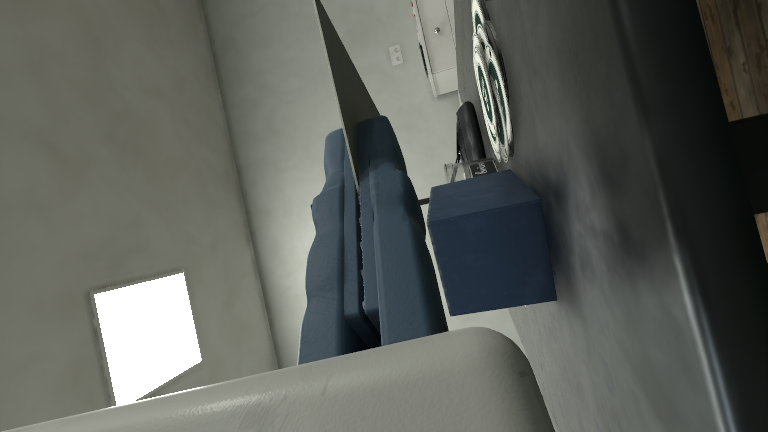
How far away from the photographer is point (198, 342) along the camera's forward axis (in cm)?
228.2

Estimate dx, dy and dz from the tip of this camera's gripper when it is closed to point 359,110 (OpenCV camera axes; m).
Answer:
(-0.003, -0.016, 0.008)

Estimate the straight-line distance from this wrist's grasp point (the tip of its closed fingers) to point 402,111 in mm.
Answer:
2752

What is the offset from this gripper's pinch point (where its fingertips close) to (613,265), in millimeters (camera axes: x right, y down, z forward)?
(106, 47, 21)

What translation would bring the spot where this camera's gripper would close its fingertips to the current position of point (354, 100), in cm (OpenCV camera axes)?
(-0.4, -1.8, 0.3)

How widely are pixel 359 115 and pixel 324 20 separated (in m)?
0.03

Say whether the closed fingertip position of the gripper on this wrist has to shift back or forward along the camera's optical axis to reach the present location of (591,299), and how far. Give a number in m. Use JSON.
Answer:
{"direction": "forward", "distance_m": 0.065}

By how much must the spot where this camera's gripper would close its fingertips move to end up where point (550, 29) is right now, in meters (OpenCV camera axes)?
(0.085, -0.062, 0.035)

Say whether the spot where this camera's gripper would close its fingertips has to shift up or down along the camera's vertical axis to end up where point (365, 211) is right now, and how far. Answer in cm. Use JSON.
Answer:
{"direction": "down", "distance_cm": 2.4}

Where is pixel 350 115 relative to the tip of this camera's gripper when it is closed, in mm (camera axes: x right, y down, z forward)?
(-4, -8, -13)

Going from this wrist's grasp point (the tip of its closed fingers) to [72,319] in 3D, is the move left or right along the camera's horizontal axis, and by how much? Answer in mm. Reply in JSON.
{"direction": "left", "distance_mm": 1398}

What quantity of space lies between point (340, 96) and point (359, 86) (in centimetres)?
5.2

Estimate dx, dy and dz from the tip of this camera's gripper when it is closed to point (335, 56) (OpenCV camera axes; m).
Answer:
(-0.010, -0.029, -0.009)

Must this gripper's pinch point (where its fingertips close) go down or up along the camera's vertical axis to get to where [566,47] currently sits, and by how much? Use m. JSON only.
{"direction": "up", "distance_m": 0.046}

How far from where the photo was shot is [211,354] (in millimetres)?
2384

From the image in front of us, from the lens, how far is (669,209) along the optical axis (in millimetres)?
105

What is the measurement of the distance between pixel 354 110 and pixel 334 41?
0.03 meters

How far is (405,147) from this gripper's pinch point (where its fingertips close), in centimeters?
269.3

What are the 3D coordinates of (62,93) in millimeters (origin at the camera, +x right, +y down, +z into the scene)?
(-1603, -611, 1807)

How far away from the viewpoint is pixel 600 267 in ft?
0.57
